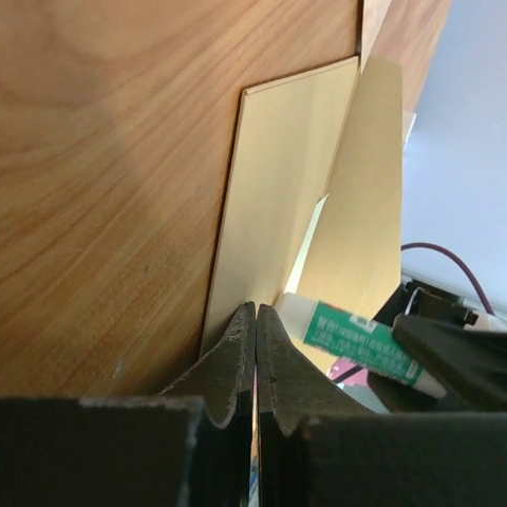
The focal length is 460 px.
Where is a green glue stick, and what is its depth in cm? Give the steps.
Position in the image: (352, 337)
Edge pixels: (355, 363), (373, 321)
Apparent size = √((373 − 355)² + (363 − 321)²) = 46 px
Physical size ≈ 1.9 cm
Distance = focal length × physical size ÷ apparent size = 460 × 1.9 ÷ 46 = 19.0 cm
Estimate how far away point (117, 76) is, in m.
0.06
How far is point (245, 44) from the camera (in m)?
0.08
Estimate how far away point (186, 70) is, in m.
0.07
